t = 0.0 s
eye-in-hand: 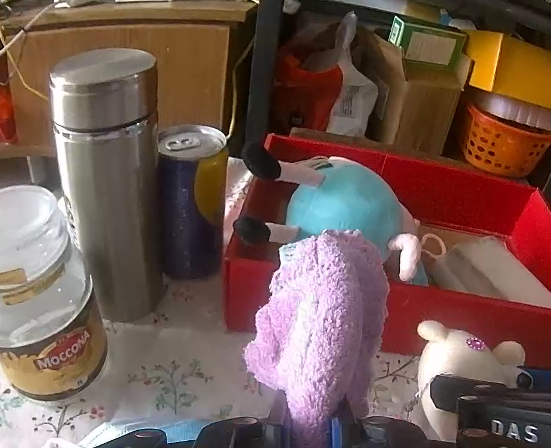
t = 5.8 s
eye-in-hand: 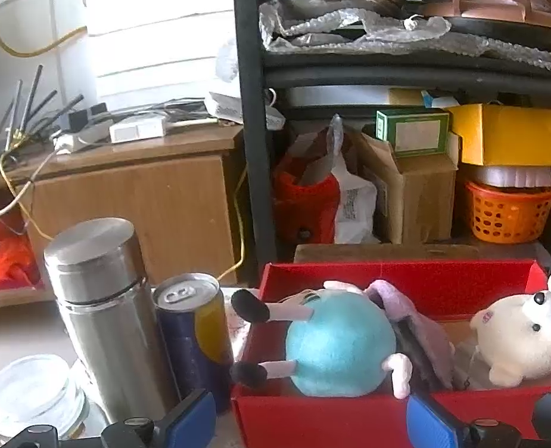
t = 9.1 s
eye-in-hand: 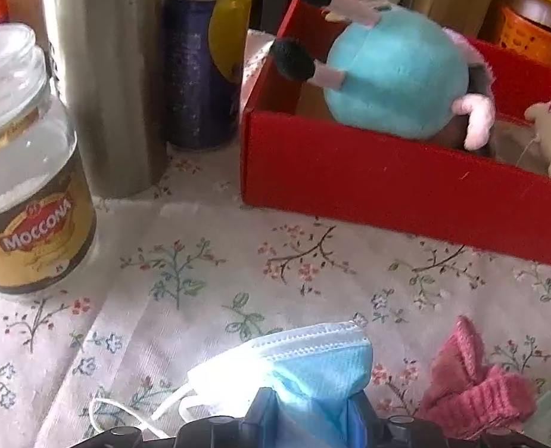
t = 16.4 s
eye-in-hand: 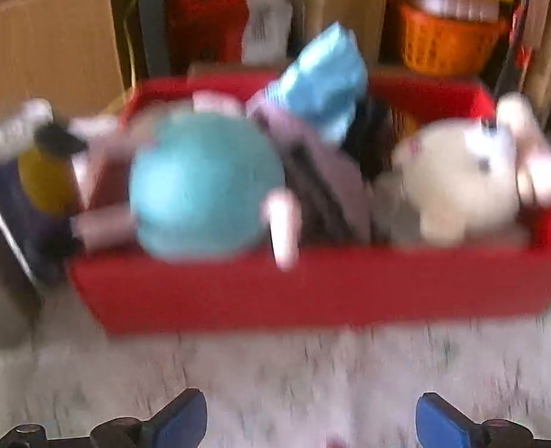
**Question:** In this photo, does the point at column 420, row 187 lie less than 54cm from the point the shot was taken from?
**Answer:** yes

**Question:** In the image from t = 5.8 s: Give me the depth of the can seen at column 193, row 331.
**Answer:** 31.0cm

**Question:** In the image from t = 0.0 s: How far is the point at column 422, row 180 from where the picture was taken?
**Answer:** 42.2cm

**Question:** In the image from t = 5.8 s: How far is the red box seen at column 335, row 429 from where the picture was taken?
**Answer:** 28.1cm

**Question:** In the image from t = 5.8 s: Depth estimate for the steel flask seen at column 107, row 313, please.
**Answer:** 25.3cm

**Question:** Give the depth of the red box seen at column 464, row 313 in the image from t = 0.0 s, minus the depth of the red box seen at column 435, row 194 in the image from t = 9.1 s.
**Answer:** 3.7cm

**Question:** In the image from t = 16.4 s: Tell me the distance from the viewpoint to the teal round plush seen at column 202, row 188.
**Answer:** 18.0cm

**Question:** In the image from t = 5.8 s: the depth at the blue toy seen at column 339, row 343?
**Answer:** 25.8cm

